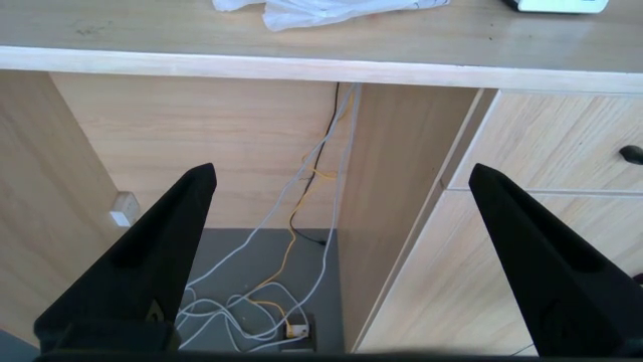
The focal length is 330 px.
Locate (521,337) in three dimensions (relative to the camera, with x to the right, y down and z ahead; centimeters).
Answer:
(52.5, 38.5, 84.8)

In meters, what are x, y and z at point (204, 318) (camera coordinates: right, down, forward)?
(-0.381, 0.430, 1.091)

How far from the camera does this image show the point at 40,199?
0.796 meters

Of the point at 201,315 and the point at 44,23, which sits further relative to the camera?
the point at 201,315

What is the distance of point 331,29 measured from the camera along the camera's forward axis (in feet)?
0.916

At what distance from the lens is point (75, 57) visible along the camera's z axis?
0.233 metres

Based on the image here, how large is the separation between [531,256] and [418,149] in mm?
370

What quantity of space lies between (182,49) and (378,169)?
47.9cm

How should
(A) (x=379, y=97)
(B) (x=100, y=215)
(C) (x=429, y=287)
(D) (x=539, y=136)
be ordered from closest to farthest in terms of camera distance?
(D) (x=539, y=136) → (C) (x=429, y=287) → (A) (x=379, y=97) → (B) (x=100, y=215)

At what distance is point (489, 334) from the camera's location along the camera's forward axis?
2.650 feet

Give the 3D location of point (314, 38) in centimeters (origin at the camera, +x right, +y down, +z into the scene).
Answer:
(-0.4, -12.2, 26.8)

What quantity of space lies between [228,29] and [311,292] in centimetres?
100.2

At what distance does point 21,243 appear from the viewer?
75.2cm

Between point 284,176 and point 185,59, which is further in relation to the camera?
point 284,176

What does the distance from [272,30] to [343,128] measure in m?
0.675

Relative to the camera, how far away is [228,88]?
2.800 feet

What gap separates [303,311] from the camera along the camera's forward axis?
111.1 centimetres

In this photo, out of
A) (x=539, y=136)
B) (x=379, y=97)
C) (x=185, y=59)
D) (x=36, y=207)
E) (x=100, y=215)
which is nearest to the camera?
(x=185, y=59)

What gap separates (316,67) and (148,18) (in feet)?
0.525

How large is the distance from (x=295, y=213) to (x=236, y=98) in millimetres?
509

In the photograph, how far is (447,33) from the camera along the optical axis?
0.291 meters

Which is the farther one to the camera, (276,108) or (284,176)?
(284,176)

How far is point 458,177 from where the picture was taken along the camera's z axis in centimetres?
35.5
